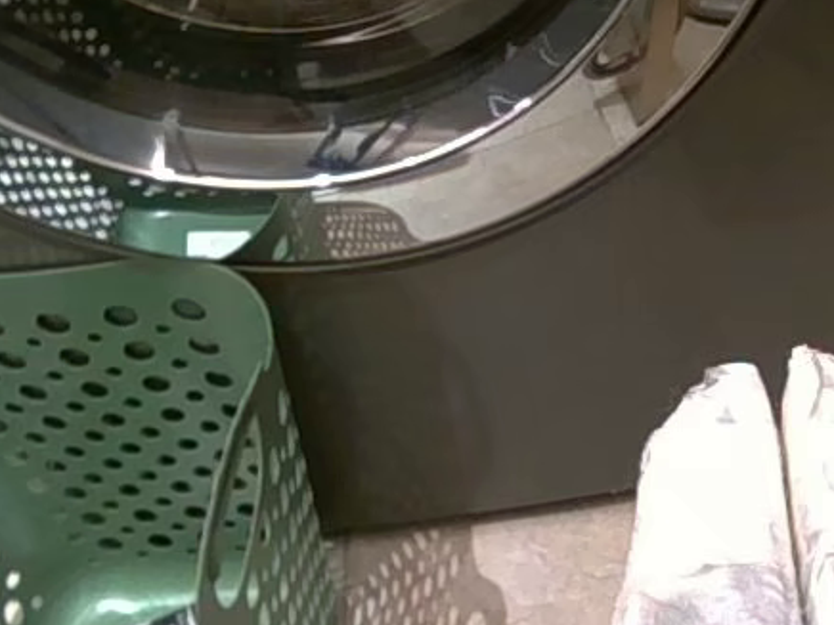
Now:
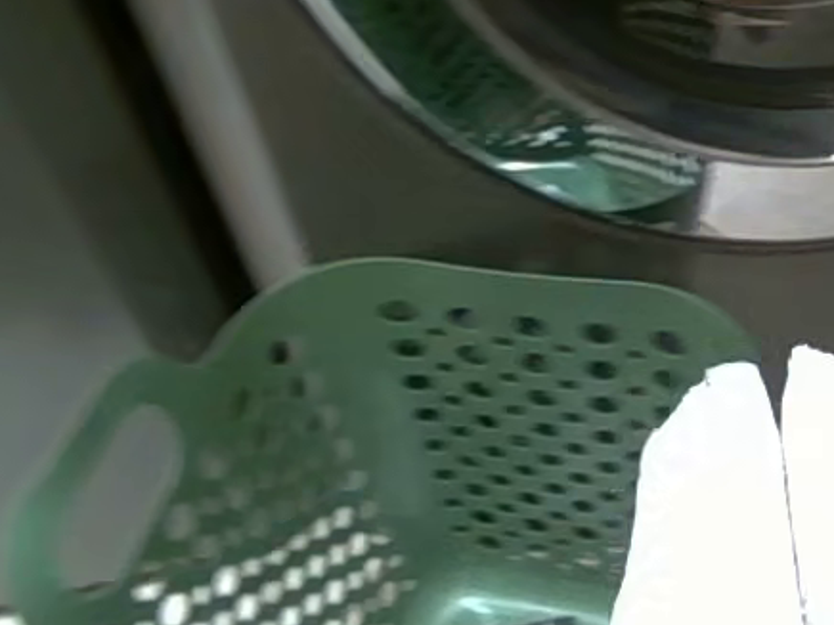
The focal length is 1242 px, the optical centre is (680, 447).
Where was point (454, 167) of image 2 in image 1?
out of view
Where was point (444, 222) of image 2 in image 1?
out of view
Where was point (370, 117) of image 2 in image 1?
out of view
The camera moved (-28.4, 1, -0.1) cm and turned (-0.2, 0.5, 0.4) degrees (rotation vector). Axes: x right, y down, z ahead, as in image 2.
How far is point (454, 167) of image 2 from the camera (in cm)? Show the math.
Match in image 1: out of view, so can't triangulate
Depth by eye ≈ 64.5 cm
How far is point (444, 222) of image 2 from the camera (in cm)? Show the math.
Match in image 1: out of view, so can't triangulate
Depth by eye ≈ 67.8 cm
